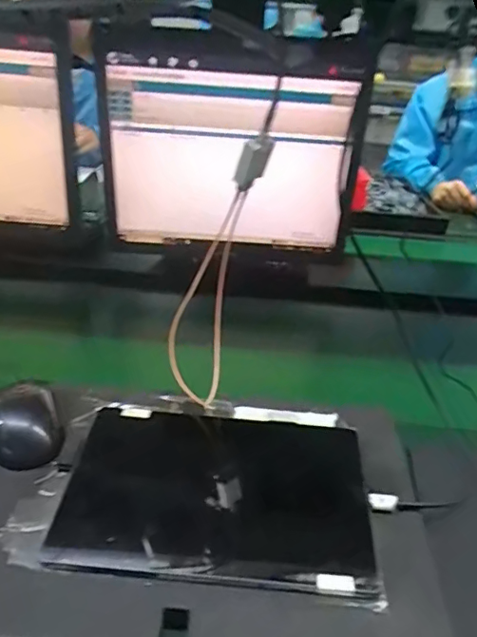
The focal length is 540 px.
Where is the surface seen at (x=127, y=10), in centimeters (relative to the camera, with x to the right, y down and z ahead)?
(-12.4, -34.4, 60.6)

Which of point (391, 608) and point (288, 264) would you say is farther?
point (288, 264)

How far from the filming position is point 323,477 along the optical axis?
0.88m

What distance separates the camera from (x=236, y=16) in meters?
0.68

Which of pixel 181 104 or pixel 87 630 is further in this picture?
pixel 181 104

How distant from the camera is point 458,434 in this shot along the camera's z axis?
1.871 ft

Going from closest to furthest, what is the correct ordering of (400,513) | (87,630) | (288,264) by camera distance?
(87,630) → (400,513) → (288,264)

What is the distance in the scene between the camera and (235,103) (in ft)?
2.42

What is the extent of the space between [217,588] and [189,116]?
0.58m

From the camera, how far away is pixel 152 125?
716 mm

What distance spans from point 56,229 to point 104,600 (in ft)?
1.95

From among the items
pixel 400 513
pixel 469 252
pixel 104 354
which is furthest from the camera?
pixel 469 252

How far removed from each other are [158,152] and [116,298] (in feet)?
0.82

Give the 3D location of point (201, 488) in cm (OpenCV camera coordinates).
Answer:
(-5.9, 27.6, 87.2)

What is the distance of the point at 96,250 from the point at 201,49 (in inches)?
13.23

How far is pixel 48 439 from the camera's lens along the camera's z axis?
0.49 m

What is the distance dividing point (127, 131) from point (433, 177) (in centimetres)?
96.8

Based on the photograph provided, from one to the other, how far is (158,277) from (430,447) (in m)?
0.52

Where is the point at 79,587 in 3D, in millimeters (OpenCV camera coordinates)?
(-114, 193, 386)

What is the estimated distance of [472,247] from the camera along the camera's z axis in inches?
43.18

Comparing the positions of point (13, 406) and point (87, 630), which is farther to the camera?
point (13, 406)

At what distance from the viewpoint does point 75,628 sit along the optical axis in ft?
1.19

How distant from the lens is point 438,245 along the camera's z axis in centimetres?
104.0
